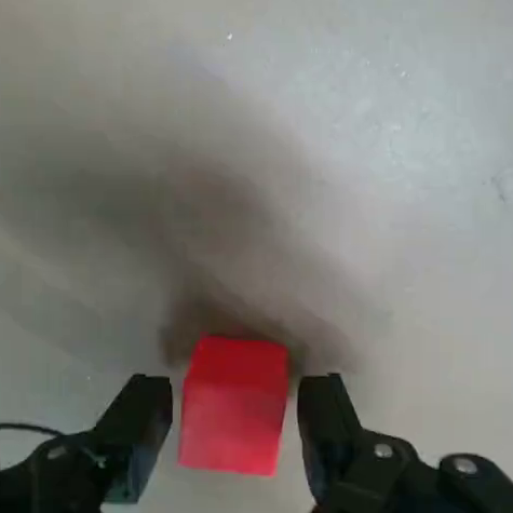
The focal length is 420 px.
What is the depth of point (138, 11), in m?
0.138
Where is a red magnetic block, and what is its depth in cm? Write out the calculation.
Location: (237, 378)
Edge pixels: (227, 471), (240, 340)
Size in the image = √((240 − 227)² + (471 − 340)²) = 132 px
Actual size ≈ 4.6 cm
Distance from the camera = focal length × actual size ÷ size in the image = 420 × 4.6 ÷ 132 = 14.6 cm
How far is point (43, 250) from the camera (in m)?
0.161
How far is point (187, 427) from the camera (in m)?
0.139
